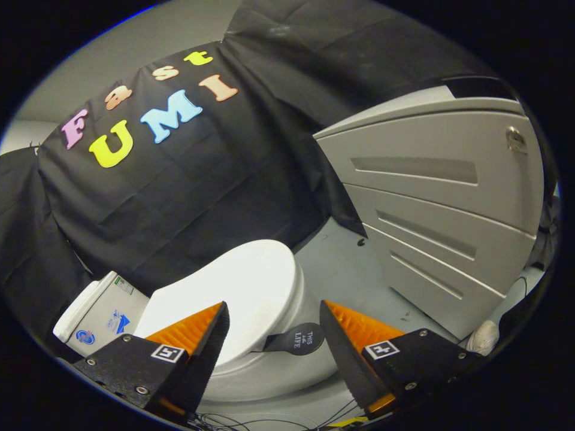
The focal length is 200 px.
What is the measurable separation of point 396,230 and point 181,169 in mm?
1074

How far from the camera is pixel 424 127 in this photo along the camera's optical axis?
5.11 inches

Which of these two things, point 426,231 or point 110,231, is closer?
point 426,231

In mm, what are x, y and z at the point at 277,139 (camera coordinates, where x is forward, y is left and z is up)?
(1176, 58, 564)

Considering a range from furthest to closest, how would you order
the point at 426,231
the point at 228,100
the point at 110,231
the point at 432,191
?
1. the point at 228,100
2. the point at 110,231
3. the point at 426,231
4. the point at 432,191

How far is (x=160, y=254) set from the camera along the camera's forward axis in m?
0.919

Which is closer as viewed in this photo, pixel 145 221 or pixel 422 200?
pixel 422 200

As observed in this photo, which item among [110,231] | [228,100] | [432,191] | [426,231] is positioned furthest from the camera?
[228,100]

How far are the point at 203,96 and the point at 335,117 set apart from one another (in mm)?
852

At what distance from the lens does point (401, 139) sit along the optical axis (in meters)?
0.170

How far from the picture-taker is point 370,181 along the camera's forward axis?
284 millimetres

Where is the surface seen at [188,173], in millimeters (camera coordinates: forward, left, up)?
(978, 550, 277)

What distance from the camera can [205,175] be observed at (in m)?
1.018

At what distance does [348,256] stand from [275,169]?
28.86 inches

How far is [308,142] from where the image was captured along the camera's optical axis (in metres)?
1.149

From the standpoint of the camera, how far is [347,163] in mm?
310

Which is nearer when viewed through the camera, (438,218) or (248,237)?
(438,218)

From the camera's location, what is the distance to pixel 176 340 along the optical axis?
75 millimetres

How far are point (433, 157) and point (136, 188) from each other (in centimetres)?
121.6

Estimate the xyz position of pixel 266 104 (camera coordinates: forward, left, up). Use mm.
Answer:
(1052, 124, 808)

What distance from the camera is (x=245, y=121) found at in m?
1.073

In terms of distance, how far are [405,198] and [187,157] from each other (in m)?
1.095

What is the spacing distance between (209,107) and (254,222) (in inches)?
35.42
